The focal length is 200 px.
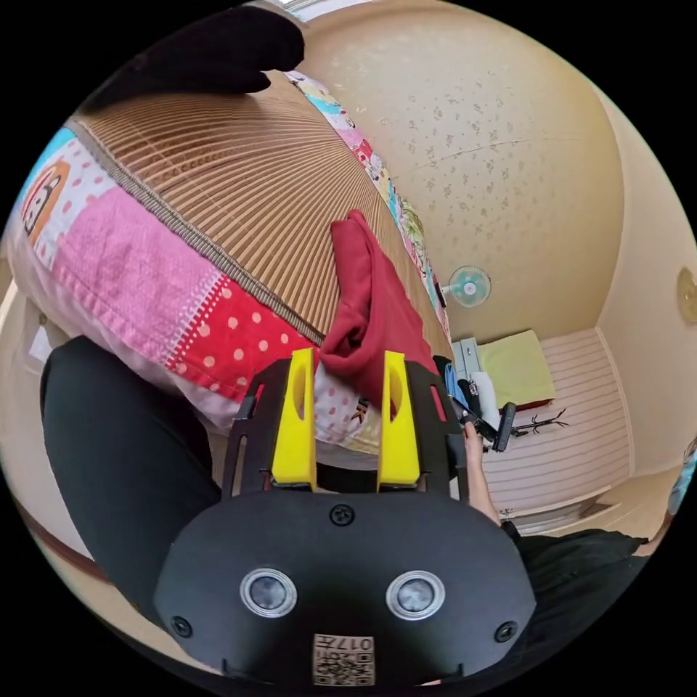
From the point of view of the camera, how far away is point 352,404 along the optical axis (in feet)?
0.902

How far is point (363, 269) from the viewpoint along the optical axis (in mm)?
284

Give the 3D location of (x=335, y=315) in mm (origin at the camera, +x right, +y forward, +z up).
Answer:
(-22, 267, 52)

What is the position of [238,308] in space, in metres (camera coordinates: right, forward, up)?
(-0.096, 0.154, 0.039)

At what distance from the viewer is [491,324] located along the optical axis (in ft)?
8.314

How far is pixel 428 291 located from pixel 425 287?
65 millimetres

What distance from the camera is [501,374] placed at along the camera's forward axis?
242.5 cm

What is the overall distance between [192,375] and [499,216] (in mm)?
2353

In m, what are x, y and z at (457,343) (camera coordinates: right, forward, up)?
(1.560, 2.834, 0.173)

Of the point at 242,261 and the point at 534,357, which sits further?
the point at 534,357

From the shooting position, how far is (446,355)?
1344 mm

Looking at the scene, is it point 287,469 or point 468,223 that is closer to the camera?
point 287,469

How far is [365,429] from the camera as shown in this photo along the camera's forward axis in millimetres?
310

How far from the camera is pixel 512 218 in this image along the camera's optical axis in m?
1.328

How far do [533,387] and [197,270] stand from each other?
3229 mm

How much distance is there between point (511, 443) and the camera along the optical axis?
83.98 inches

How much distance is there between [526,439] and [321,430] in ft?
10.388

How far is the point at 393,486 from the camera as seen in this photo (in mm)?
62

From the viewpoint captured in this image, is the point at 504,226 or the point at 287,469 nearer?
the point at 287,469

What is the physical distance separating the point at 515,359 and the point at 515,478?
5.422 ft

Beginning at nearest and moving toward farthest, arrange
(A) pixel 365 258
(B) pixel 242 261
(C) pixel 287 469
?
(C) pixel 287 469 → (B) pixel 242 261 → (A) pixel 365 258

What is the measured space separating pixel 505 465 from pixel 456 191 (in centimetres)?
322.7

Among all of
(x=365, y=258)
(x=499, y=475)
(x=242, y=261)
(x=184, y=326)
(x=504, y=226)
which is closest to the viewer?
(x=184, y=326)
